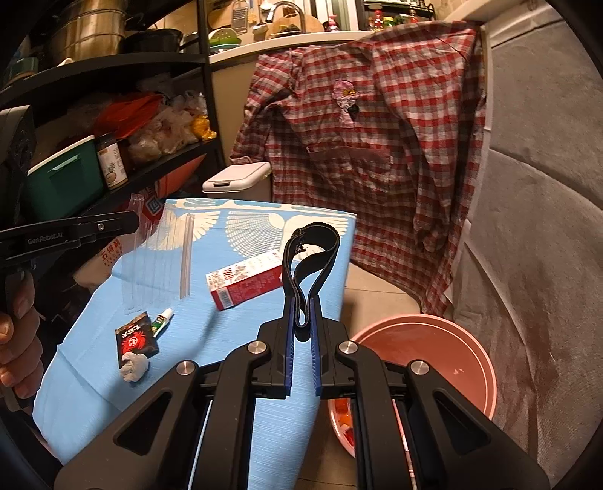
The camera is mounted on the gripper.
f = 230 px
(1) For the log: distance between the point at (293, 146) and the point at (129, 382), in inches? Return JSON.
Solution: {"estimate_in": 33.2}
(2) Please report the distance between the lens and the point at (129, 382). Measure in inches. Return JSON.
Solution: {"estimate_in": 7.9}
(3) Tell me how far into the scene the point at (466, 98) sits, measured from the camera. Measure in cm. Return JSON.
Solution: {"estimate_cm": 30.0}
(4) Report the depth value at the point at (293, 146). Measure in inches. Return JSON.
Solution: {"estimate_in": 31.8}
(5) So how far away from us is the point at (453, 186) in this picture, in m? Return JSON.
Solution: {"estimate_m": 0.392}
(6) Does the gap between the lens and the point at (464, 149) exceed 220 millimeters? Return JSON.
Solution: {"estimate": true}
